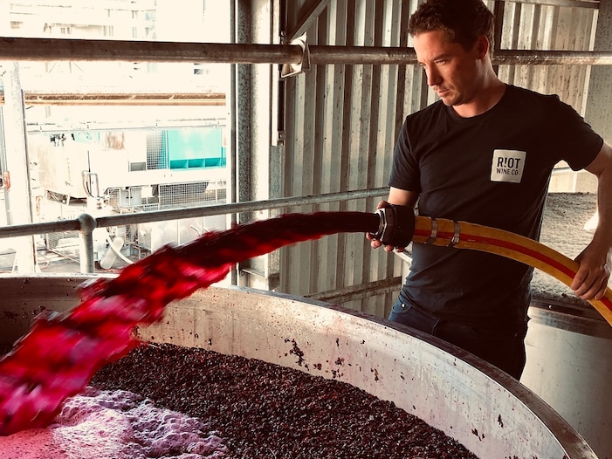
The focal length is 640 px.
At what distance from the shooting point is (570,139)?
161 centimetres

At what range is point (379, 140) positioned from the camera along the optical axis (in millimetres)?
4028

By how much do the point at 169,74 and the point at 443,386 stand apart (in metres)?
7.10

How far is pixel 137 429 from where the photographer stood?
4.42 feet

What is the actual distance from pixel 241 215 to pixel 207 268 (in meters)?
2.57

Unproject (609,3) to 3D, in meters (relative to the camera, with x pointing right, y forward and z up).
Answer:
(2.19, 4.72, 1.63)

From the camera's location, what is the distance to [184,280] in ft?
4.16

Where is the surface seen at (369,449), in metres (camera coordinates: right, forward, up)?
(0.13, 1.30, -0.44)

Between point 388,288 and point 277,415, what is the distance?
3.02 meters

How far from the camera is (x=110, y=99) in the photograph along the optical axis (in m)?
6.52

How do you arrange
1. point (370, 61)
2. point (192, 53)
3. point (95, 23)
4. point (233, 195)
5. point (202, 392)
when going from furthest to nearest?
point (95, 23) → point (233, 195) → point (370, 61) → point (192, 53) → point (202, 392)

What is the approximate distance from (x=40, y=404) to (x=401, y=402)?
0.78 m

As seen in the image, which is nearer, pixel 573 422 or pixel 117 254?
pixel 573 422

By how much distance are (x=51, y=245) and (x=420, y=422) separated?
25.3ft

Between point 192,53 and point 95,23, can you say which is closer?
point 192,53

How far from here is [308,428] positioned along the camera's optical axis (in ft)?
4.51

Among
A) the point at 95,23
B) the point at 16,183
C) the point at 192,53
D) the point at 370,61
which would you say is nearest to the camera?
the point at 192,53

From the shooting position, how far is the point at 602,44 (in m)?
4.63

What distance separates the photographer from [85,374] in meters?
1.24

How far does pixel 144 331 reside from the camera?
1776 millimetres

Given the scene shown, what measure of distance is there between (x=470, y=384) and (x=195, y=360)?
2.42 feet

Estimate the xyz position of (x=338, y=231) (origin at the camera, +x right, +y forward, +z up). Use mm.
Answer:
(68, 1371, -5)

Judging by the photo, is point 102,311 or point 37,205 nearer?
point 102,311
